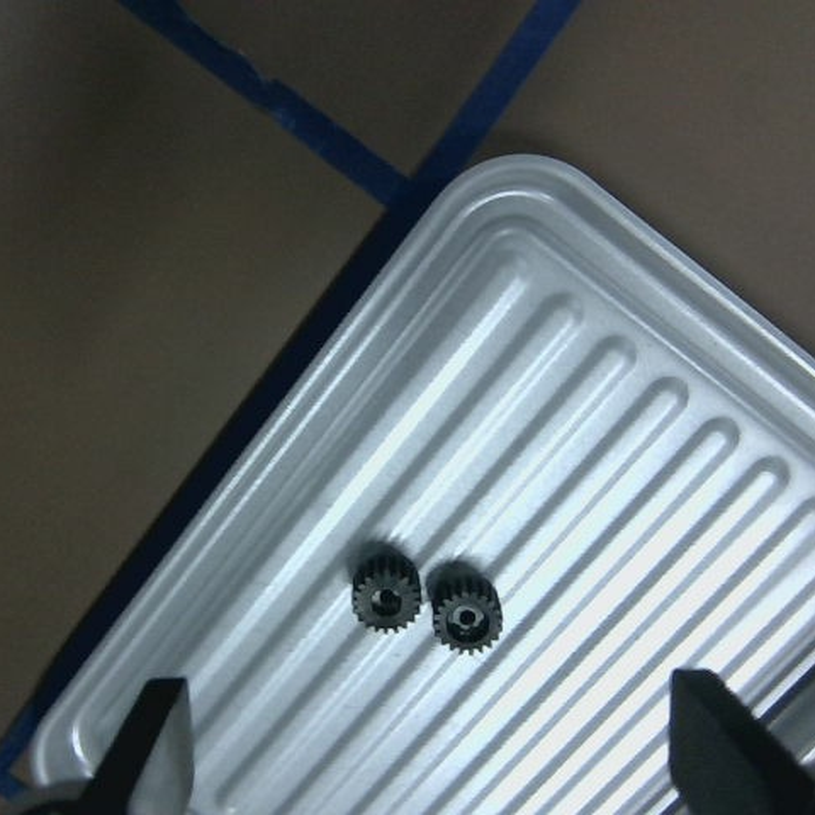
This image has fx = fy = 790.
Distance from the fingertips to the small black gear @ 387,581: 77mm.
